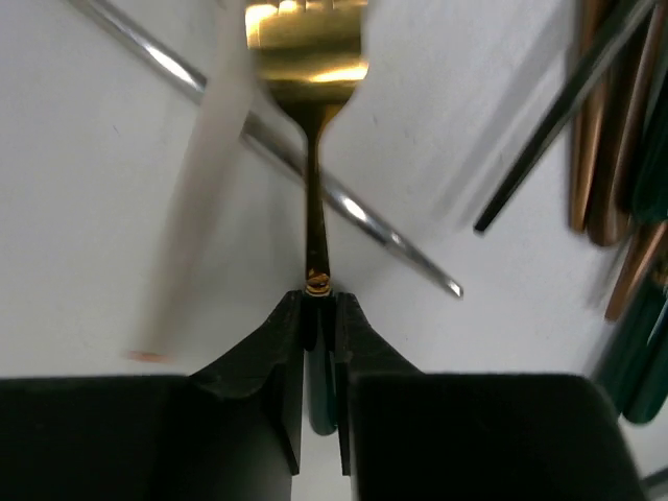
Q: Depth to pixel (340, 480), please. I need it in cm.
A: 20.7 cm
Q: Estimate the distance that separates the gold utensil near (309, 63) and pixel (206, 159). I need it in cm.
A: 4.9 cm
Q: please estimate depth for pixel (206, 159)
I need it in cm.
A: 12.3 cm
Q: How far from the camera would you say the gold utensil near (309, 63) is? I need it in cm.
A: 9.0 cm
Q: how much behind pixel (551, 210) is pixel (432, 342)
I need it in cm.
A: 2.9 cm
